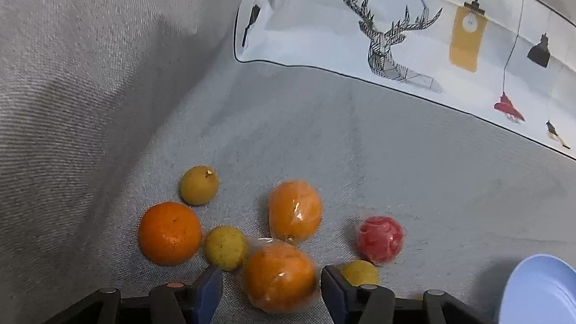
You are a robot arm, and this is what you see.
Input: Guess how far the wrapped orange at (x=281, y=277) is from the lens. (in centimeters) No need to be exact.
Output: roughly 15 cm
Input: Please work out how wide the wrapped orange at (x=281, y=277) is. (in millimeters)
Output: roughly 41 mm
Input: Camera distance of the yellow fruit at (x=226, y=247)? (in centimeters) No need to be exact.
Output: roughly 18 cm
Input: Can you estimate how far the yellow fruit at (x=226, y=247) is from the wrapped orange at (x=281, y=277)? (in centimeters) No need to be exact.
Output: roughly 4 cm
